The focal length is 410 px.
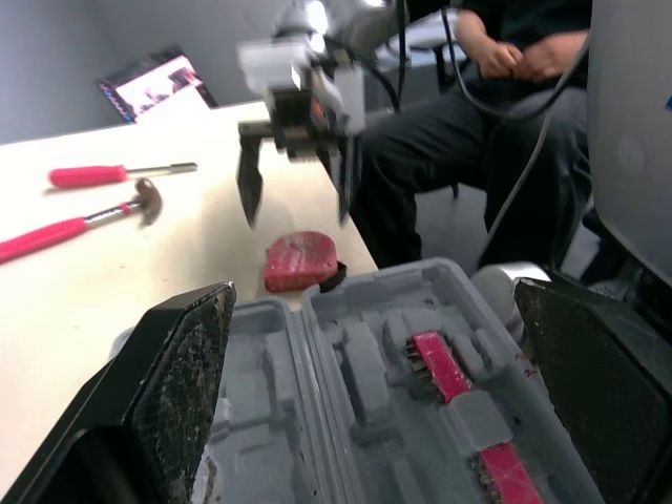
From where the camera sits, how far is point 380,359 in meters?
0.25

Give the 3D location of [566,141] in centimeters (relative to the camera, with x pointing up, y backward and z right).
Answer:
(18.7, -68.9, 38.2)

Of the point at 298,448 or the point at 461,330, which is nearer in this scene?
the point at 298,448

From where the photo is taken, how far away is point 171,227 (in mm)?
404

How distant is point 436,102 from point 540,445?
87.5 centimetres

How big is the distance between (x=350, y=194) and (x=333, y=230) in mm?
64

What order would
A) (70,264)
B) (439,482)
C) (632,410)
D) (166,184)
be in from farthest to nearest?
(166,184), (70,264), (439,482), (632,410)

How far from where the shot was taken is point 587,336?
0.07m

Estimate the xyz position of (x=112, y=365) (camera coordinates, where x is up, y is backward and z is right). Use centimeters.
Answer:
(-1.8, -6.4, -3.5)

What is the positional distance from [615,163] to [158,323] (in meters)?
0.24

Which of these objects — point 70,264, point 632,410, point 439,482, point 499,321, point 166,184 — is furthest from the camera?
point 166,184

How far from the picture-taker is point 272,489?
0.660 ft

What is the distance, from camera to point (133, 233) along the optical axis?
0.40 metres

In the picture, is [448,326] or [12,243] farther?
[12,243]

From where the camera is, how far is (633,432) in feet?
0.20

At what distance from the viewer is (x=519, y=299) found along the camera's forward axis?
104mm

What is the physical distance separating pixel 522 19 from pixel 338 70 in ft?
2.88

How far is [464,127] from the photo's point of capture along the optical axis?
3.010ft

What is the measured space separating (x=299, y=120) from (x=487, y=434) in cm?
23.5

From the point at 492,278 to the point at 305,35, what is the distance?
0.27 meters

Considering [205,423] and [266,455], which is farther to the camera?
[266,455]

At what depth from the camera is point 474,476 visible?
0.644ft

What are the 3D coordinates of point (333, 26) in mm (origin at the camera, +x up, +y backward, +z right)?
(180, -326, -5)
